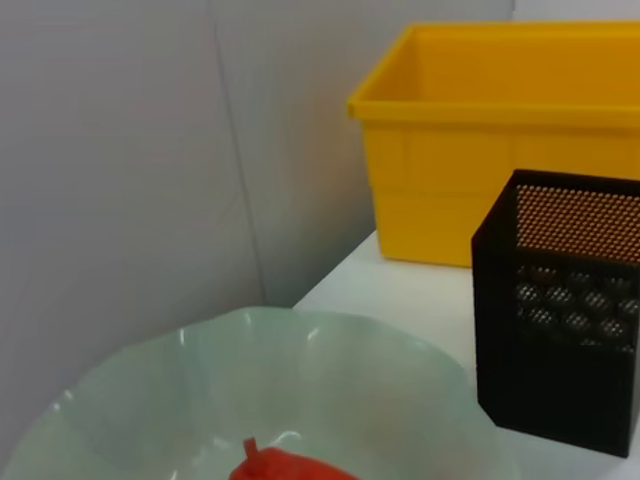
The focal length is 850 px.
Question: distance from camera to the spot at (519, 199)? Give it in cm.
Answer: I'd say 43.0 centimetres.

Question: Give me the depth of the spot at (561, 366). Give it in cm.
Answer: Its depth is about 38.5 centimetres.

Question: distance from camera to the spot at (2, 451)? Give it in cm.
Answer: Somewhere near 40.8 centimetres.

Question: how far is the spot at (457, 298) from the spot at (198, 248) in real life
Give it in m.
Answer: 0.160 metres

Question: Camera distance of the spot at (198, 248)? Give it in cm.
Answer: It's 50.2 centimetres away.

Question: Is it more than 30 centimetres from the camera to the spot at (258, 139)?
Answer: yes

